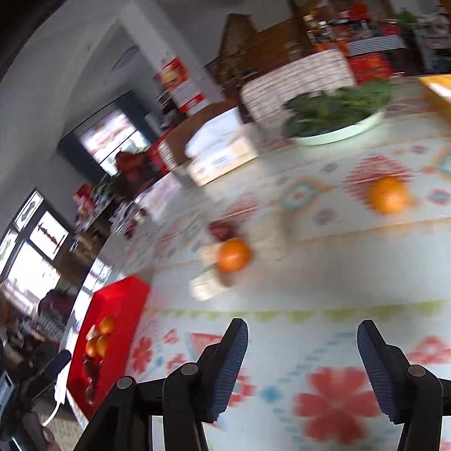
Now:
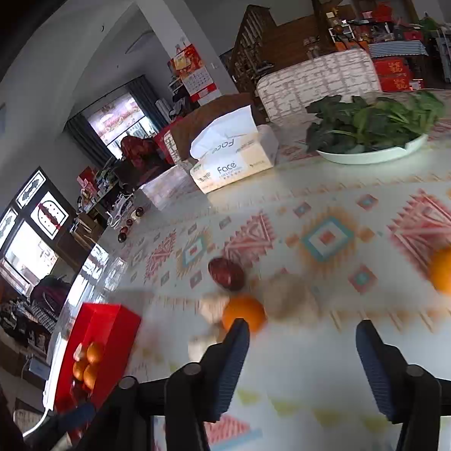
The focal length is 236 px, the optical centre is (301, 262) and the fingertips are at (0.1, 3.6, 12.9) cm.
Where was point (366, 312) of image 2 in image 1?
[327, 235]
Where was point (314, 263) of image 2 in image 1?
[288, 213]
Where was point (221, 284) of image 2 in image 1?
[218, 239]
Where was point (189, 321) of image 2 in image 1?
[192, 275]
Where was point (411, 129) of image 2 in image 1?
[364, 110]
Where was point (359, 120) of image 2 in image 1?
[322, 108]
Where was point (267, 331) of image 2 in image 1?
[254, 265]
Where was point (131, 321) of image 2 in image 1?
[141, 289]
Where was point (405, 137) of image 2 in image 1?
[359, 117]
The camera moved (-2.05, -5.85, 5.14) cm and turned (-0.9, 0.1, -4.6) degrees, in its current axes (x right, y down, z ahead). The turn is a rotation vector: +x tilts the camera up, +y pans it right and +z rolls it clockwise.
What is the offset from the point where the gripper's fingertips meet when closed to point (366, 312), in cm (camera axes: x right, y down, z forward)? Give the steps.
In image 1: (327, 235)
Lens distortion: small
Without the rotation = (327, 235) rotated by (0.9, -0.1, 4.6) degrees = (329, 233)
Disparity in y = 233 - 312 = -79 px
Pixels from centre = 233 - 262 = -29 px
Depth = (focal length × move down - pixels from centre × move ahead) / disparity = (236 × (-5.85) - (-29) × 5.14) / (-79) = (-1380.6 - (-149.06)) / (-79) = -1231.54 / (-79) = 15.6 cm
Right of the camera ≈ 4.5 cm
Down from the camera ≈ 3.4 cm
Offset = (right, down, depth) - fingertips = (4.5, 3.4, 15.6) - (0.1, 3.6, 12.9) = (4.4, -0.2, 2.7) cm
Between the fingers? no
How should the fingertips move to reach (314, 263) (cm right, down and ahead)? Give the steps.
In image 1: (288, 213)
Lens distortion: small
Without the rotation = (288, 213) rotated by (0.9, -0.1, 4.6) degrees = (292, 208)
Disparity in y = 208 - 263 = -55 px
Pixels from centre = 208 - 262 = -54 px
Depth = (focal length × move down - pixels from centre × move ahead) / disparity = (236 × (-5.85) - (-54) × 5.14) / (-55) = (-1380.6 - (-277.56)) / (-55) = -1103.04 / (-55) = 20.1 cm
Right of the camera = (x - centre x) × depth / focal length = (314 - 301) × 20.1 / 236 = 1.1 cm
Down from the camera = (y - centre y) × depth / focal length = (263 - 262) × 20.1 / 236 = 0.1 cm
Offset = (right, down, depth) - fingertips = (1.1, 0.1, 20.1) - (0.1, 3.6, 12.9) = (1.0, -3.5, 7.2) cm
Between the fingers? no
